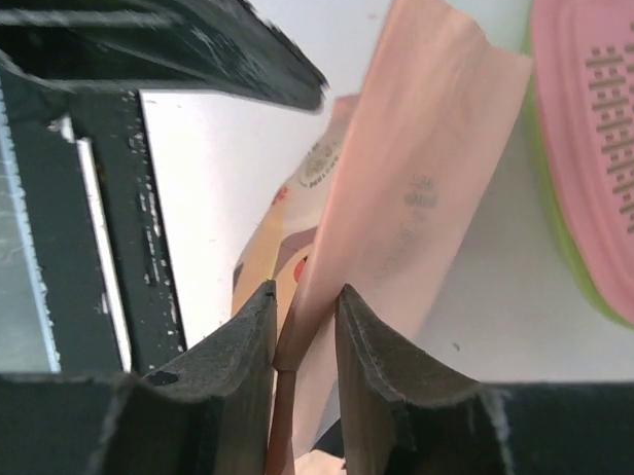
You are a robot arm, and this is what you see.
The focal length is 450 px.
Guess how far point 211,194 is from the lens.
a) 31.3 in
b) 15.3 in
b
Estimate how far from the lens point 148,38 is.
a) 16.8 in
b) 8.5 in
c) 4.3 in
c
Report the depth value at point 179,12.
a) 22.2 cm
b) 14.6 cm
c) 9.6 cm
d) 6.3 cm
c
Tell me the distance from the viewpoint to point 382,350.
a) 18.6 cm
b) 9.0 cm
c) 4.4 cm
b
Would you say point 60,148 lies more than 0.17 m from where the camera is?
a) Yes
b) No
a
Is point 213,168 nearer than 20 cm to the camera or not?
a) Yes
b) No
b
